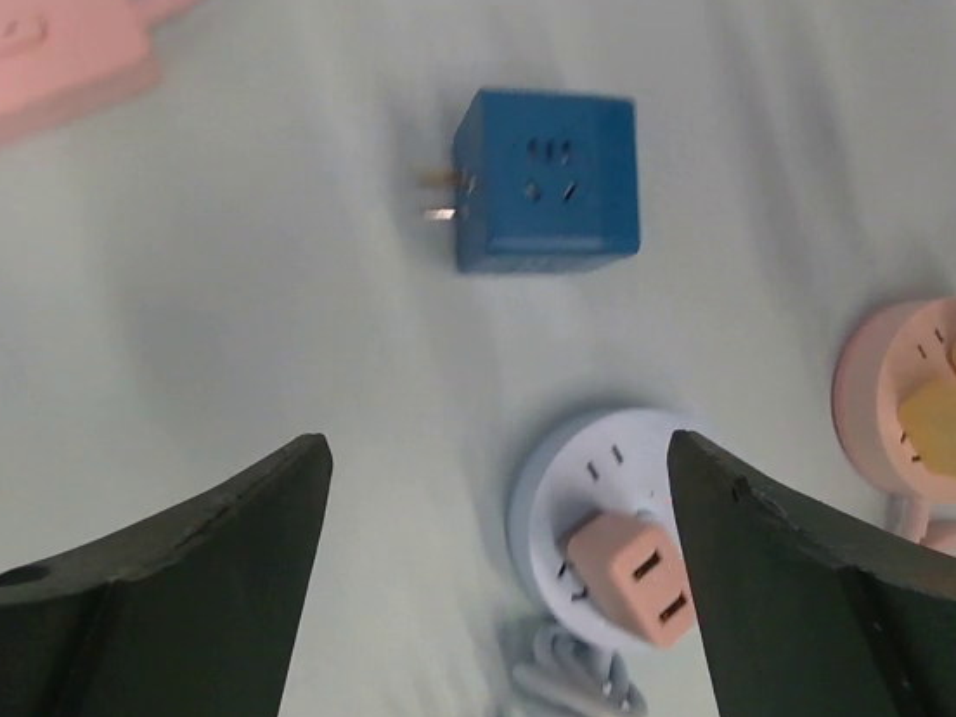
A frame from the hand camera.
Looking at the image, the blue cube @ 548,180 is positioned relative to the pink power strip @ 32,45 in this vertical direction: down.
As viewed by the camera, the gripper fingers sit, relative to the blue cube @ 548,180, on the left.
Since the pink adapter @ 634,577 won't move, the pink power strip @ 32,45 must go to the right in the image to meet it.
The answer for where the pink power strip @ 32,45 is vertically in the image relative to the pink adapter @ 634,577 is up.
